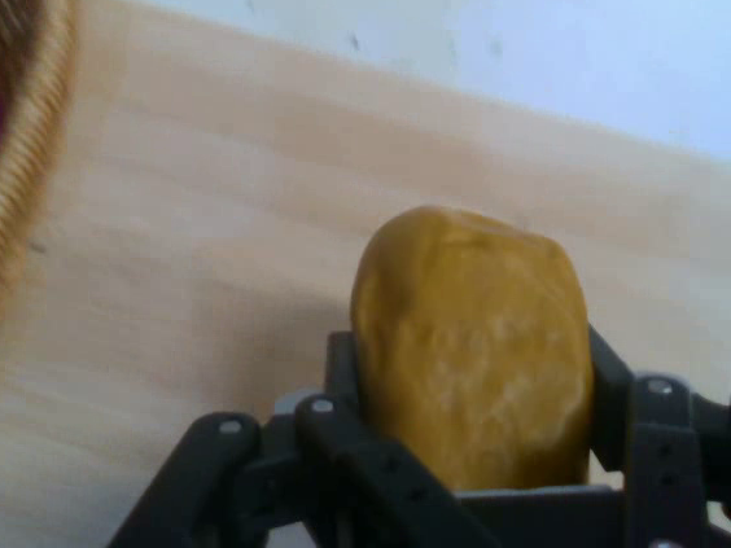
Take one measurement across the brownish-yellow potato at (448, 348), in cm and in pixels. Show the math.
Actual size ≈ 4.5 cm
Edge pixels: (358, 351), (587, 344)
Size in pixels = √((587 − 358)² + (351 − 344)²) = 229 px
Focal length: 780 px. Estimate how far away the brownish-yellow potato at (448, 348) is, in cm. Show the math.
Distance from the camera = focal length × actual size ÷ size in pixels = 780 × 4.5 ÷ 229 = 15.3 cm
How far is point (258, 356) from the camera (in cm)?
25.9
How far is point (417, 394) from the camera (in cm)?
14.5
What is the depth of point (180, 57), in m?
0.299
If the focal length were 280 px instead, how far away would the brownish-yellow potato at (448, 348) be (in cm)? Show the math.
Distance from the camera = focal length × actual size ÷ size in pixels = 280 × 4.5 ÷ 229 = 5.5 cm
